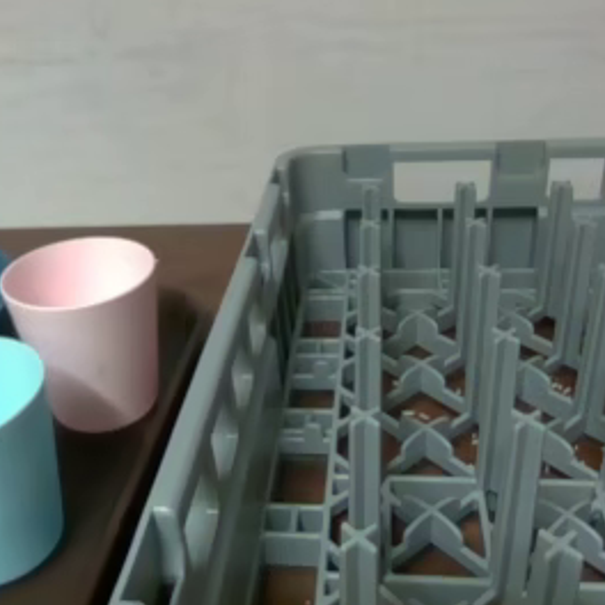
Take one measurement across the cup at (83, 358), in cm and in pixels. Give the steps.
True span: about 10.0 cm
Edge pixels: (75, 241), (89, 431)
Apparent span = sqrt((89 - 75)^2 + (431 - 241)^2) = 191 px
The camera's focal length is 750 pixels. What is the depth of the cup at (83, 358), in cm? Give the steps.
Depth = focal length * true span / apparent span = 750 * 10.0 / 191 = 39.3 cm
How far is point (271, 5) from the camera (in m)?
0.539
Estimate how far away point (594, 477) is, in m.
0.320
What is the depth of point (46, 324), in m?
0.340
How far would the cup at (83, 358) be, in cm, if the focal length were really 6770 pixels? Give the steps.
Depth = focal length * true span / apparent span = 6770 * 10.0 / 191 = 354.5 cm
